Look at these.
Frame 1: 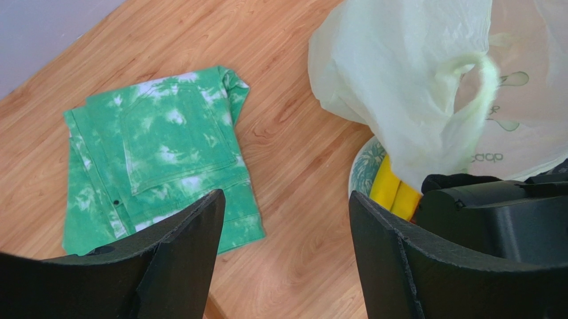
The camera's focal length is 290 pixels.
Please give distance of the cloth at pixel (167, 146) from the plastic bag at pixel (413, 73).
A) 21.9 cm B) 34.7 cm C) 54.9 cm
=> B
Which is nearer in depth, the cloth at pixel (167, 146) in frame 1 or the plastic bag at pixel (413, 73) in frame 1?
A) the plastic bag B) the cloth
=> A
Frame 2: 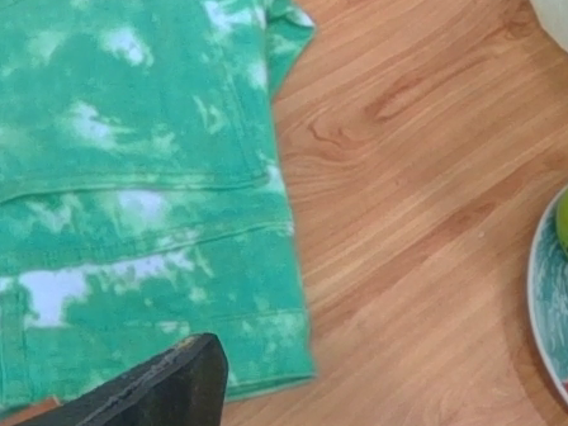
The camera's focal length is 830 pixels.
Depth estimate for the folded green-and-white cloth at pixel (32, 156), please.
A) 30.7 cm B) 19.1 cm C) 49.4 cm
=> C
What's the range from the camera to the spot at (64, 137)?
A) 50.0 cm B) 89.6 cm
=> A
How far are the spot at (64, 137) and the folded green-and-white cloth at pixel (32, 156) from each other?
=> 2.0 cm
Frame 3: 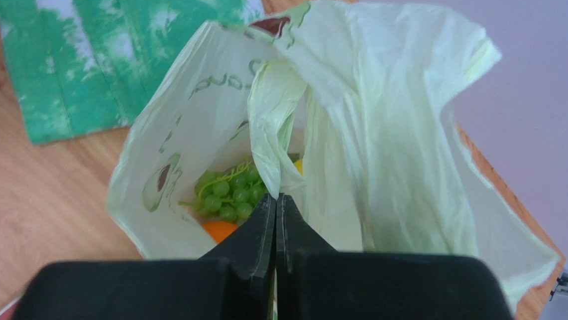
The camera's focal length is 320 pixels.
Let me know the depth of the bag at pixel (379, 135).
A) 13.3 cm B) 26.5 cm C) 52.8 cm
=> A
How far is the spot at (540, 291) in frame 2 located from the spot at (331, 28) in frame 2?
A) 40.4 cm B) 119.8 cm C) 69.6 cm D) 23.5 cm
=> D
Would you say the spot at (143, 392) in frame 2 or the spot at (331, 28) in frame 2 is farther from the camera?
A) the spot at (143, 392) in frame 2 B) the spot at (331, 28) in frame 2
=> B
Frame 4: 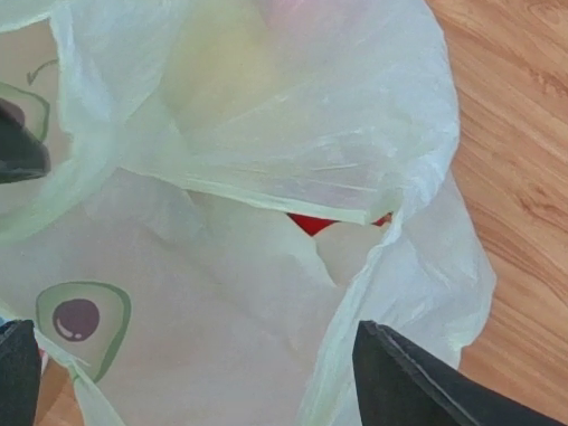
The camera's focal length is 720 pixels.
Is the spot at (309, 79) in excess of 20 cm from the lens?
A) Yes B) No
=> A
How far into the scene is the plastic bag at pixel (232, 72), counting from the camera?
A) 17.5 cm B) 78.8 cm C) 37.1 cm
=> C
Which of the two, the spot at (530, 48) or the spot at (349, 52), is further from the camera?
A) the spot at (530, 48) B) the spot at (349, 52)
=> A
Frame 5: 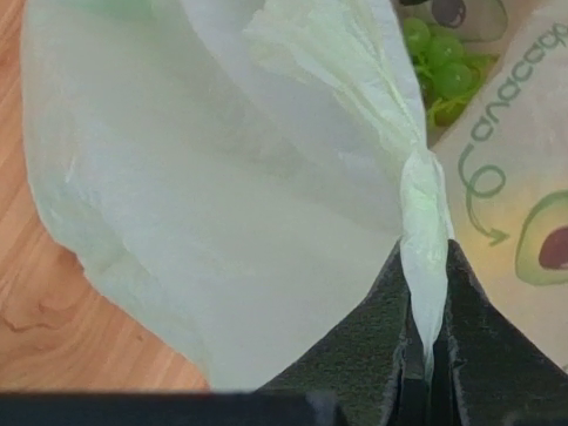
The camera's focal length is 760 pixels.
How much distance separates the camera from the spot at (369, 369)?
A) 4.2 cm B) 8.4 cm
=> B
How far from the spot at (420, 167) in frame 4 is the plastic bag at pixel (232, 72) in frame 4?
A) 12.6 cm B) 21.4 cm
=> A
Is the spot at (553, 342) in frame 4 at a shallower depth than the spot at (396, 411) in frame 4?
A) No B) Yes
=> A
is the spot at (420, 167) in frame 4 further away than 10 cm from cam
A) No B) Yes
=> B
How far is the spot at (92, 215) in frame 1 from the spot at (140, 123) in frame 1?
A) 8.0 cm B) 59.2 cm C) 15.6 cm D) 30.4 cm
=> C
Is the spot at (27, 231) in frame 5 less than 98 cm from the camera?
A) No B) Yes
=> B
